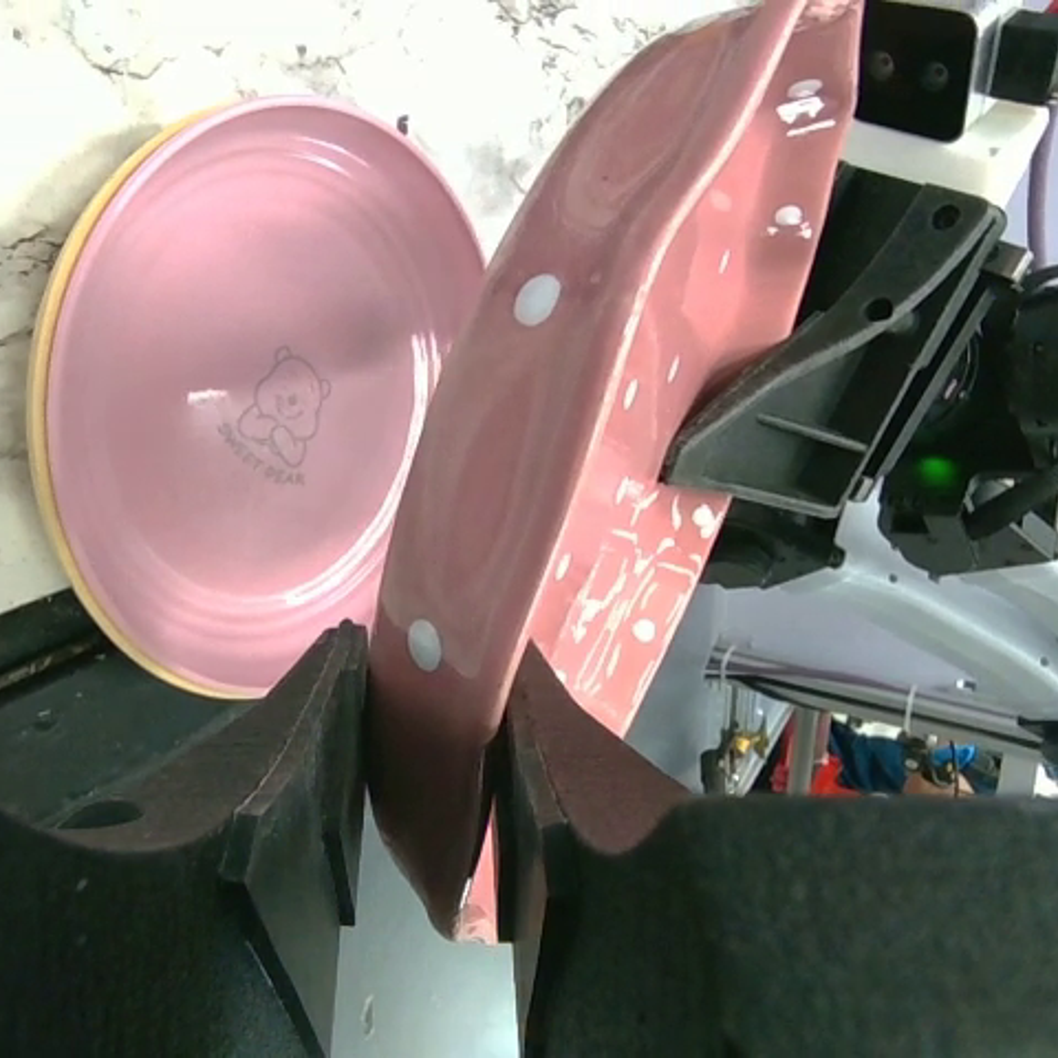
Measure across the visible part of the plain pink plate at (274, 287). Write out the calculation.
Actual span ≈ 18.4 cm
Edges: (148, 665), (333, 104)
Span in pixels = sqrt((333 - 148)^2 + (665 - 104)^2) = 591 px
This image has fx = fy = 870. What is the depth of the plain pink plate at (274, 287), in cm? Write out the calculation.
Distance from the camera = focal length * actual span / span in pixels = 870 * 18.4 / 591 = 27.1 cm
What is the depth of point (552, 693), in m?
0.108
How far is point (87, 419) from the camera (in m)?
0.243
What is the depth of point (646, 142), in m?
0.107
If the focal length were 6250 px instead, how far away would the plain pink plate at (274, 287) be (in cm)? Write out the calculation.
Distance from the camera = focal length * actual span / span in pixels = 6250 * 18.4 / 591 = 194.6 cm
